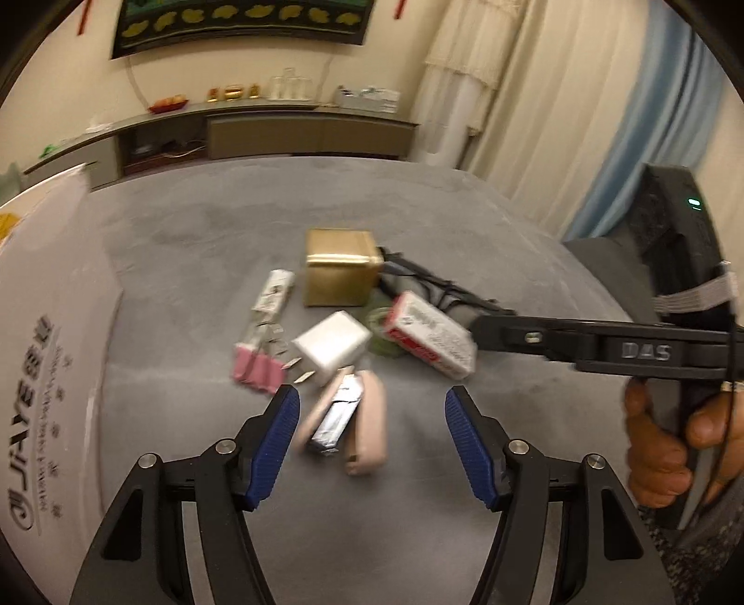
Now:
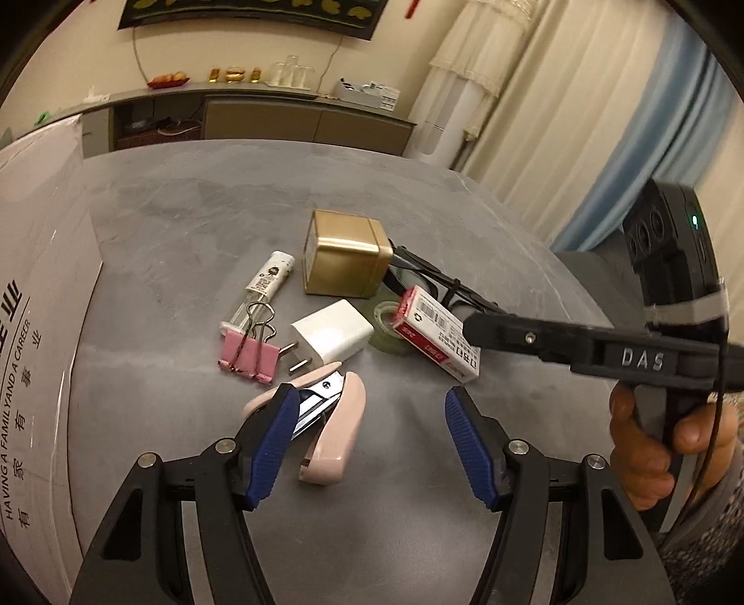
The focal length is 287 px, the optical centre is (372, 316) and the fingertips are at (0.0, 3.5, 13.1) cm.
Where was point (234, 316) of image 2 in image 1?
[246, 335]
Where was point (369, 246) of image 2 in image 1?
[360, 258]
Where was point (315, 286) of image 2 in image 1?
[316, 299]
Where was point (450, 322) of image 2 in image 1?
[442, 323]
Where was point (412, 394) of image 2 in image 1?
[407, 394]
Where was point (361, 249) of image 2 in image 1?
[351, 261]
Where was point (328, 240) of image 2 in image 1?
[320, 257]
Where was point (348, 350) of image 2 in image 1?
[348, 357]
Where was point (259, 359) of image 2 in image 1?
[268, 372]
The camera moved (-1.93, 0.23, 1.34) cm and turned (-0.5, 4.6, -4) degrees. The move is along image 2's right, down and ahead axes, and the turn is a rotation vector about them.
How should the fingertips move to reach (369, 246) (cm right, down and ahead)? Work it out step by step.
Same point in image 1: (360, 258)
Lens distortion: small
With the camera's turn undone = (360, 258) rotated by (0.5, -4.6, 4) degrees = (341, 254)
Shift in x = 341 - 369 = -28 px
Pixels from centre = 341 - 372 = -31 px
Depth = (focal length × move right - pixels from centre × move ahead) / shift = (287 × (-1.93) - (-31) × 1.34) / (-28) = (-553.91 - (-41.54)) / (-28) = -512.37 / (-28) = 18.3 cm
Right of the camera = (x - centre x) × depth / focal length = (369 - 372) × 18.3 / 287 = -0.2 cm
Down from the camera = (y - centre y) × depth / focal length = (246 - 316) × 18.3 / 287 = -4.5 cm
Offset = (right, down, depth) - fingertips = (-0.2, -4.5, 18.3) - (0.0, 3.5, 13.1) = (-0.2, -8.0, 5.2) cm
Between the fingers? no
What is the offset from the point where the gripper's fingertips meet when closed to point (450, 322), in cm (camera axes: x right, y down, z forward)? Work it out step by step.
Same point in image 1: (442, 323)
Lens distortion: small
With the camera's turn undone = (442, 323) rotated by (0.5, -4.6, 4) degrees = (417, 324)
Shift in x = 417 - 450 = -33 px
Pixels from centre = 417 - 372 = 45 px
Depth = (focal length × move right - pixels from centre × move ahead) / shift = (287 × (-1.93) - 45 × 1.34) / (-33) = (-553.91 - 60.3) / (-33) = -614.21 / (-33) = 18.6 cm
Right of the camera = (x - centre x) × depth / focal length = (450 - 372) × 18.6 / 287 = 5.1 cm
Down from the camera = (y - centre y) × depth / focal length = (322 - 316) × 18.6 / 287 = 0.4 cm
Offset = (right, down, depth) - fingertips = (5.1, 0.4, 18.6) - (0.0, 3.5, 13.1) = (5.1, -3.1, 5.5) cm
Between the fingers? no
